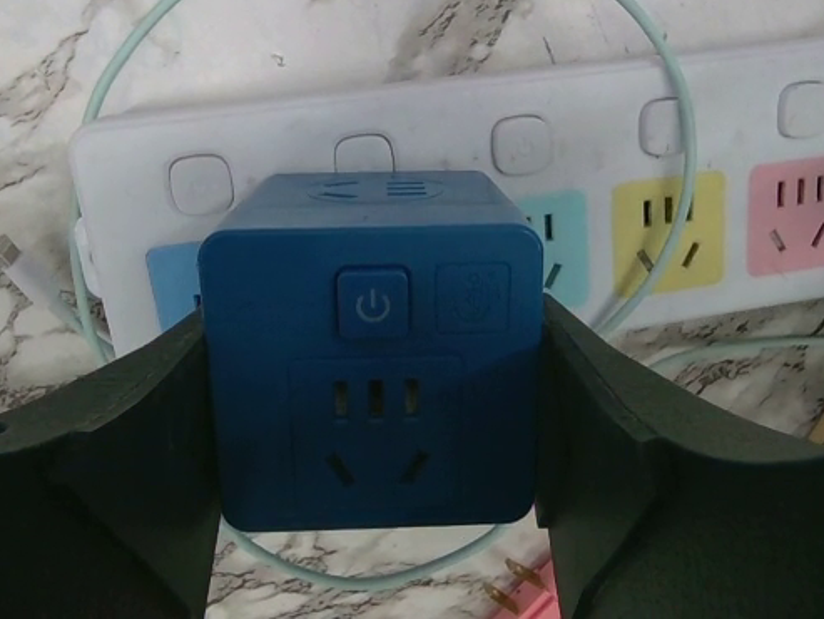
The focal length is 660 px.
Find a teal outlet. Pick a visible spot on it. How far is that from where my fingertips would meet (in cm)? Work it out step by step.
Where the fingertips would meet: at (387, 308), depth: about 14.9 cm
Teal outlet: at (557, 218), depth: about 18.5 cm
Forward = object depth - fingertip depth = 18.5 - 14.9 = 3.6 cm
Right of the fingertips: about 4.6 cm
Down from the fingertips: about -2.1 cm
Total distance = sqrt(forward^2 + right^2 + down^2) = sqrt(3.6^2 + 4.6^2 + (-2.1)^2) = 6.2 cm
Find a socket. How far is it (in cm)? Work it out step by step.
Location: (799, 199)
Edge pixels: (801, 159), (801, 270)
Size in the image = 270 - 159 = 111 px
Actual size: about 3.4 cm
Depth = focal length * actual size / size in the image = 660 * 3.4 / 111 = 20.2 cm
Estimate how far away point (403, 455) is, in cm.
11.8
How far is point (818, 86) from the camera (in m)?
0.187
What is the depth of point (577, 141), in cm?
18.3
